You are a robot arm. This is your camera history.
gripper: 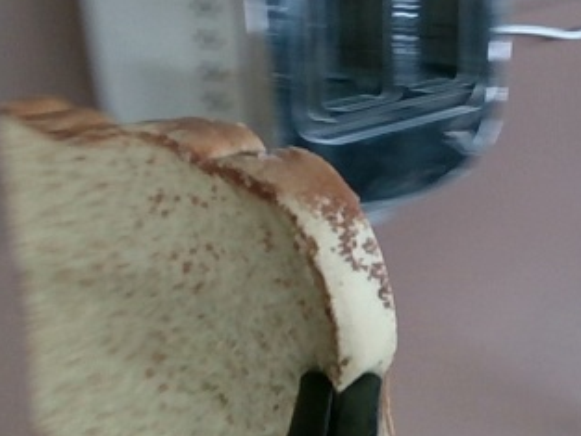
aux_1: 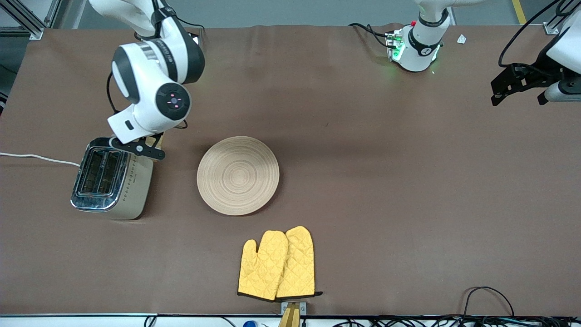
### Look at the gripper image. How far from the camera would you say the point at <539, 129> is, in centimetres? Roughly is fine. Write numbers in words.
Seventy centimetres

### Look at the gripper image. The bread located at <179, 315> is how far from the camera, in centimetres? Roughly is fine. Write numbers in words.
Eighteen centimetres

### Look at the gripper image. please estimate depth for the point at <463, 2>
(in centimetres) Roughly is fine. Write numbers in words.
Thirty-four centimetres

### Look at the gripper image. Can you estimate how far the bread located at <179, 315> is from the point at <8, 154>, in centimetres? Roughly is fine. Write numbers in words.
Six centimetres

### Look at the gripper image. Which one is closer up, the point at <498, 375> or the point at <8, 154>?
The point at <8, 154>

